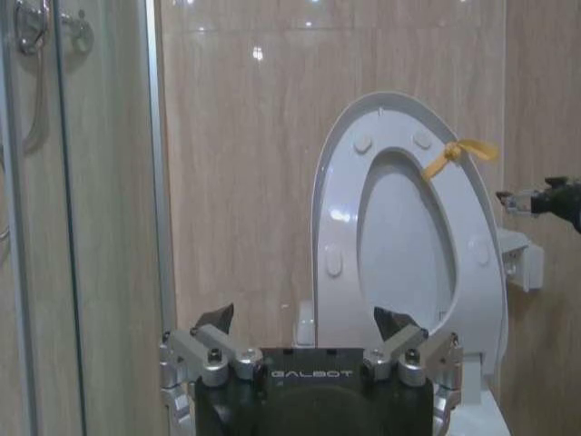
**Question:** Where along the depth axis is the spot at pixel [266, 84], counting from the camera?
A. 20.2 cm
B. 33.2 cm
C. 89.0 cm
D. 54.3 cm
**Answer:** C

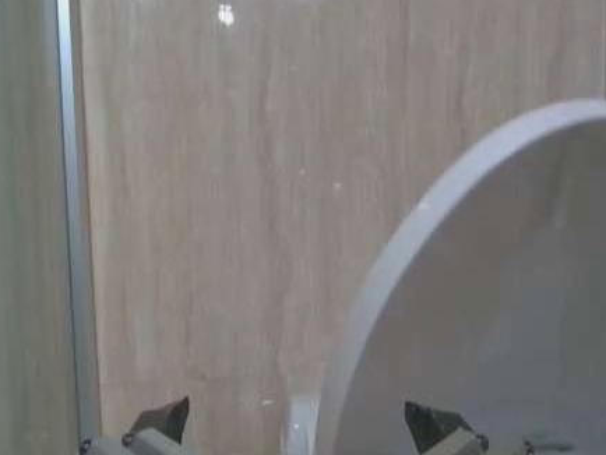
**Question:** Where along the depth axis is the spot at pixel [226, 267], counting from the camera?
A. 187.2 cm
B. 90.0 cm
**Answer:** B

